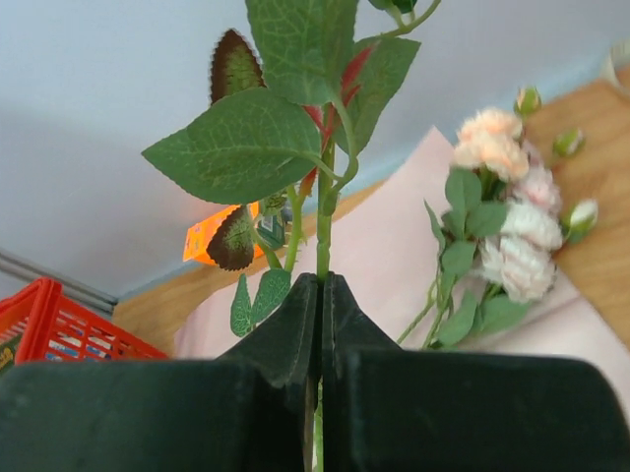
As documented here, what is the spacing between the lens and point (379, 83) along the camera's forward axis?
0.400 ft

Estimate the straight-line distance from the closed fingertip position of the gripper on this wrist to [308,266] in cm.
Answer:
45.4

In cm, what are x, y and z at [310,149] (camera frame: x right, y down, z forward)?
(-0.1, -2.3, 11.2)

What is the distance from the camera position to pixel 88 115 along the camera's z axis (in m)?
0.555

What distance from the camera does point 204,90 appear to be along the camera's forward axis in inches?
21.02

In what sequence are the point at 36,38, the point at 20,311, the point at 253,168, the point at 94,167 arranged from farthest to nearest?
the point at 94,167 → the point at 20,311 → the point at 36,38 → the point at 253,168

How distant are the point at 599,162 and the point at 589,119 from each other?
65 mm

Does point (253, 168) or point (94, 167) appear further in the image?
point (94, 167)

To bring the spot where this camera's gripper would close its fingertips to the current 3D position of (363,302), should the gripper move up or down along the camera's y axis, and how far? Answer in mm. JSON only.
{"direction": "down", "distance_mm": 67}

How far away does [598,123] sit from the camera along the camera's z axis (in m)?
0.475

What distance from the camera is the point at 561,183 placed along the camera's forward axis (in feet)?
1.526

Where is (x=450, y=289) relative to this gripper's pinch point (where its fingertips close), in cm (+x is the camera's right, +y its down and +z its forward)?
(14.1, 3.7, 27.7)

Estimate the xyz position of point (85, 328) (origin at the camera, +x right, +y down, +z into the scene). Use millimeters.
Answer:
(-309, 125, 568)

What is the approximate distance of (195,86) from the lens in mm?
528

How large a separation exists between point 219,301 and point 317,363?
607 millimetres

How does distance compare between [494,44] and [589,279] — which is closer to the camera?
[589,279]

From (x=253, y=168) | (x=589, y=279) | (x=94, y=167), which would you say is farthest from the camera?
(x=94, y=167)

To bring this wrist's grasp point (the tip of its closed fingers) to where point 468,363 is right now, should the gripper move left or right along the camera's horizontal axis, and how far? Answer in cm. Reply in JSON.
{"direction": "right", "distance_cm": 1.7}

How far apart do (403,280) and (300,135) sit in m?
0.435

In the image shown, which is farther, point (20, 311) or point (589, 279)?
point (20, 311)

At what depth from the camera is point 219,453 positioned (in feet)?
0.100

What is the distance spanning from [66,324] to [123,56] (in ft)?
1.125

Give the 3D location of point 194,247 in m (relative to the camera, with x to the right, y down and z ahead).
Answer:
(-0.199, 0.019, 0.699)

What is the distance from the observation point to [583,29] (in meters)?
0.487

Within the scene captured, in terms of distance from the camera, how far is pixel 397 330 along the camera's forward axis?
19.33 inches

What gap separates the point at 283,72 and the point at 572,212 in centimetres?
42.0

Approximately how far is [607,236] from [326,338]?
43.4 cm
